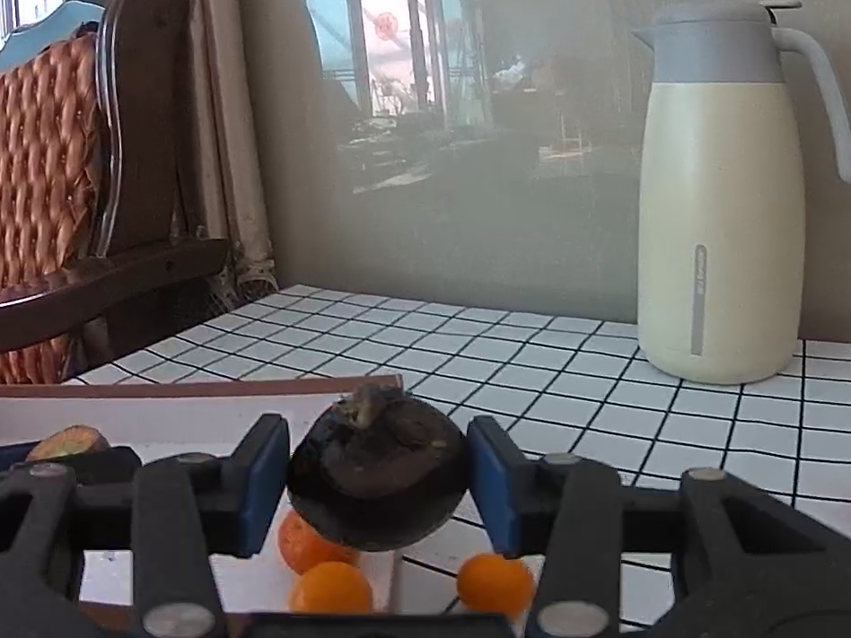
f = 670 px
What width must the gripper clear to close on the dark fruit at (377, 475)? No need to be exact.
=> roughly 3 cm
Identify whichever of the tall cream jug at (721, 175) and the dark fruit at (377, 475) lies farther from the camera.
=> the tall cream jug
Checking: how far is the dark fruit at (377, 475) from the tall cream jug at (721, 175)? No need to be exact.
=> roughly 38 cm
